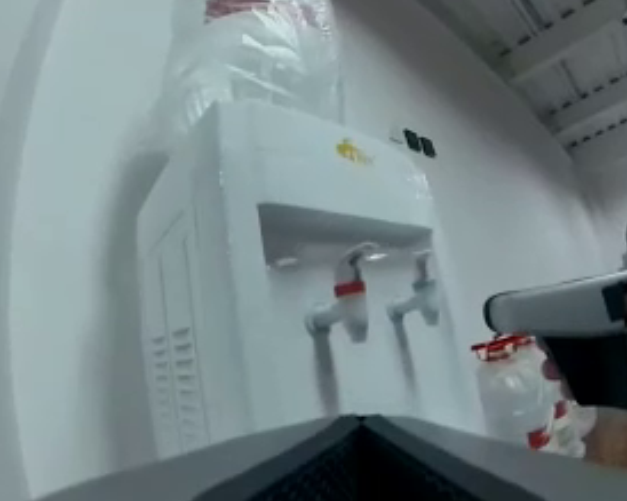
[request] Tell me whether the surface at (264, 53) is closer to the camera than the surface at (255, 195). Yes or no?
[reply] no
[request] Hey, which is nearer the camera, the surface at (456, 69) or the surface at (607, 101)?
[reply] surface at (456, 69)
[request] Tell me which of the surface at (207, 19) and the surface at (518, 131) sits nearer to the lens.
[reply] surface at (207, 19)
[request] Estimate the distance between the camera and the surface at (369, 163). Give it in m. Leave out the unit.
[reply] 0.364
[request] The surface at (456, 69) is how far from the surface at (518, 131) in m? Leave out the unit.
[reply] 1.076
[request] Next, the distance between the surface at (255, 195) and the surface at (207, 19). Give it in m. Leave out the unit.
[reply] 0.345
